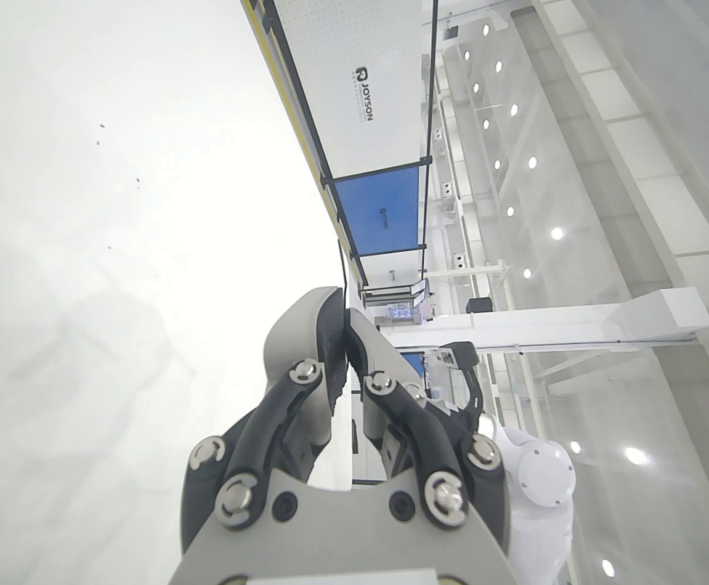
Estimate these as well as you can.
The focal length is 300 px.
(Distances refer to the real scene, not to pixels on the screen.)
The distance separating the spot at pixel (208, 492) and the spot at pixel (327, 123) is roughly 2.62 metres.
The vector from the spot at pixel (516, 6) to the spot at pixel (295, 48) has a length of 6.28 metres.
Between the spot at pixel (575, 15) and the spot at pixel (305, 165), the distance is 7.03 metres.
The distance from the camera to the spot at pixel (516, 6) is 5.53 metres.
